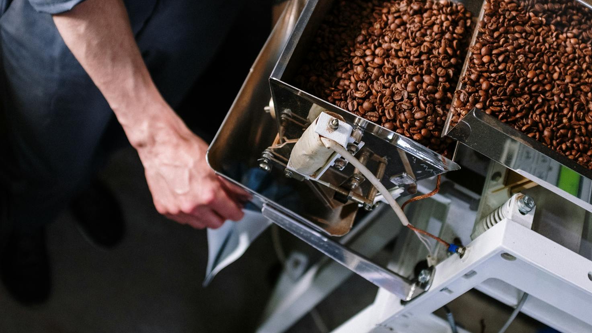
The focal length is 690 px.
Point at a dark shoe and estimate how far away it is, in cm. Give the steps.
Location: (25, 266)
Edges: (23, 231), (29, 304)
Size in the image = √((29 - 23)² + (304 - 231)²) = 73 px
Actual size ≈ 18.0 cm
Distance = focal length × actual size / size in the image = 690 × 18.0 / 73 = 170.1 cm
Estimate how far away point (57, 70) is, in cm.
130.3
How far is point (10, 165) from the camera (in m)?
1.531
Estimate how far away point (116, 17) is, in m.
1.150
